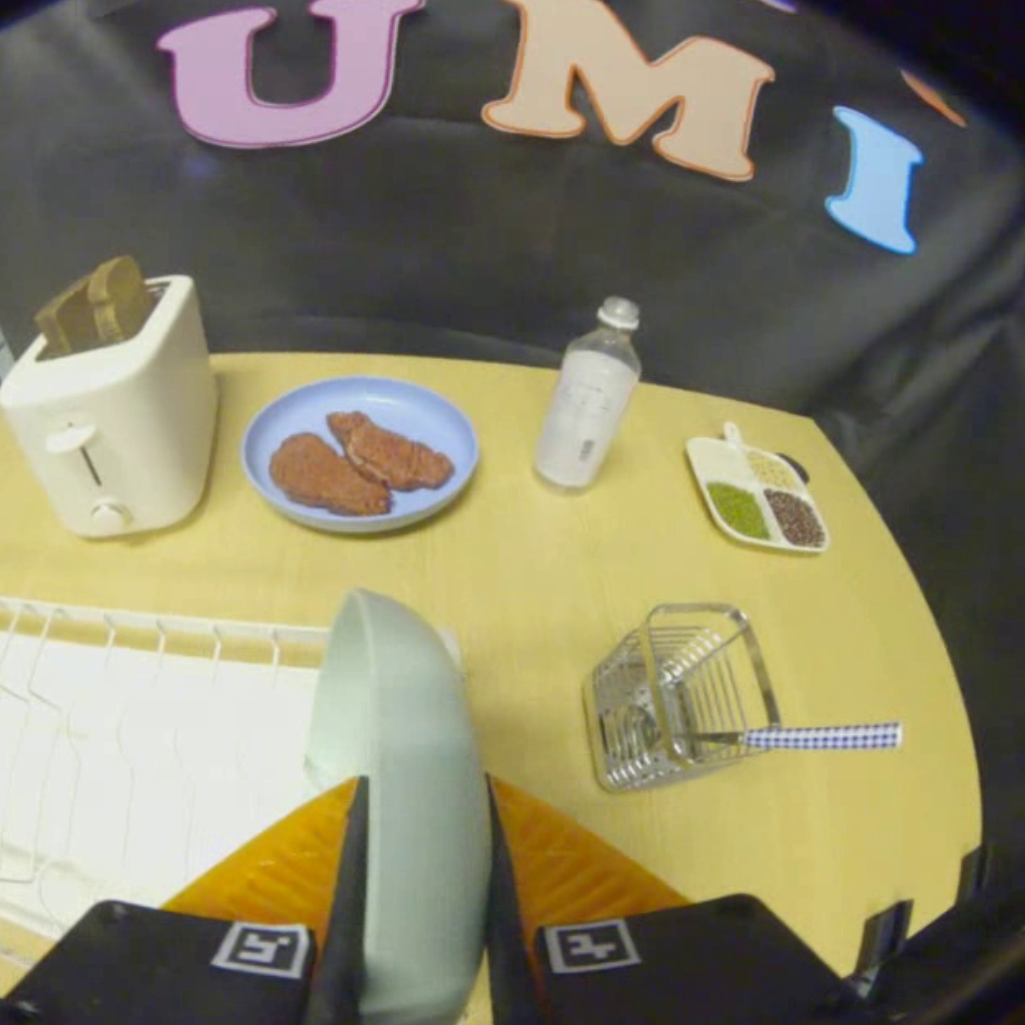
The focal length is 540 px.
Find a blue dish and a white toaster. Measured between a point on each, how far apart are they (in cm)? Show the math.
Blue dish: at (400, 405), depth ≈ 49.2 cm
White toaster: at (109, 405), depth ≈ 28.4 cm
Gap in the image plane ≈ 18.6 cm
Depth gap = 49.2 - 28.4 = 20.8 cm
Straight-line distance = √(gap in the image plane² + depth gap²) = √(18.6² + 20.8²) = 27.9 cm
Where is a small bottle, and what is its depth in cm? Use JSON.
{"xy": [598, 372], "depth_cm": 35.4}
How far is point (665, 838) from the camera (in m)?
0.28
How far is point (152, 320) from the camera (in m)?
0.32
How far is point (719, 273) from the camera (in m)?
0.53
